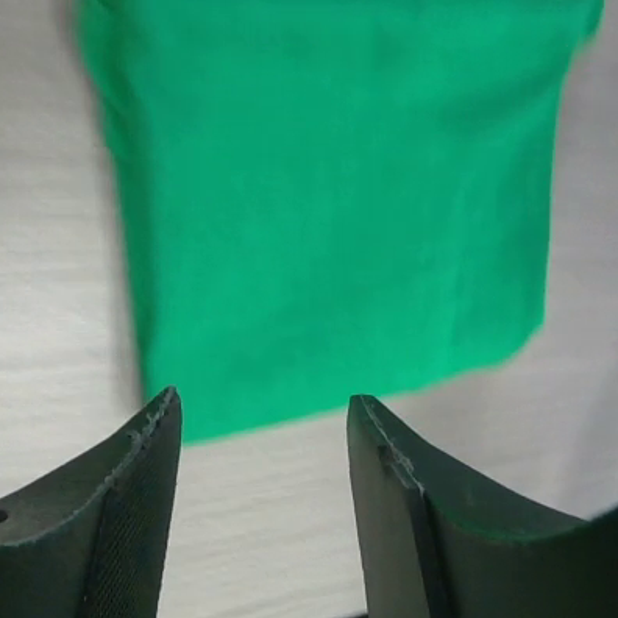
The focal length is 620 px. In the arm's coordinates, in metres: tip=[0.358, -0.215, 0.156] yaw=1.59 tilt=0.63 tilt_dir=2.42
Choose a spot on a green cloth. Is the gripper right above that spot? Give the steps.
Green cloth: at (331, 127)
Where the gripper would land: (128, 245)
Error right in the picture ≈ 0.097 m
Error up in the picture ≈ 0.044 m
Picture right, in the arm's axes = (cos(yaw), sin(yaw)) = (cos(1.59), sin(1.59)) = (-0.019, 1.000)
Picture up, in the arm's axes = (-sin(yaw), cos(yaw)) = (-1.000, -0.019)
Move = error right * picture right + error up * picture up = 0.097 * (-0.019, 1.000) + 0.044 * (-1.000, -0.019) = (-0.046, 0.096) m
New position = tip + move = (0.358, -0.215) + (-0.046, 0.096) = (0.312, -0.119) m
Length of the move = sqrt((-0.046)^2 + 0.096^2) = 0.106 m
Lined up (within 0.02 m)? 0.106 >= 0.02, so no
